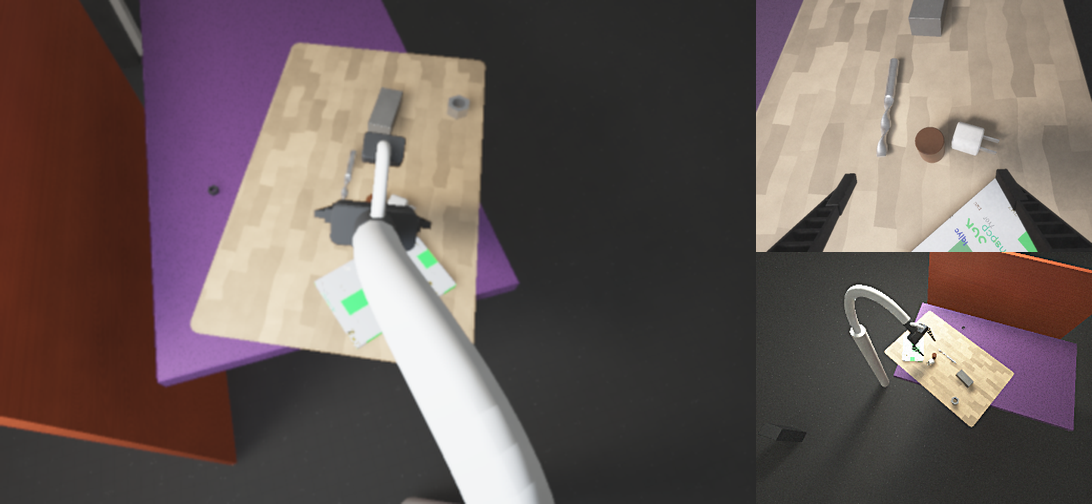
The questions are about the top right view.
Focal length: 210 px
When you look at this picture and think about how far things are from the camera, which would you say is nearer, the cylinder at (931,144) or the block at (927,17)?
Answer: The cylinder.
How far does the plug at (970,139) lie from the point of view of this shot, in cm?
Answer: 19.8 cm.
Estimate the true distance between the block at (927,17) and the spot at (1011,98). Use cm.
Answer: 14.5 cm.
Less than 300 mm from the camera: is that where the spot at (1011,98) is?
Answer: Yes.
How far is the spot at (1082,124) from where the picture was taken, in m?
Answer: 0.215 m.
